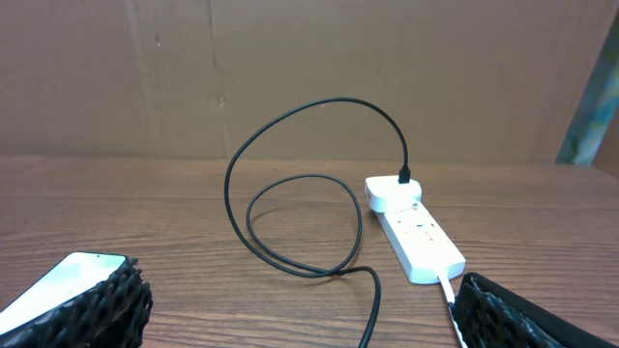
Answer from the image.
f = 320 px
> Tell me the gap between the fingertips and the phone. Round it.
The phone sits 36 cm from the gripper's fingertips.
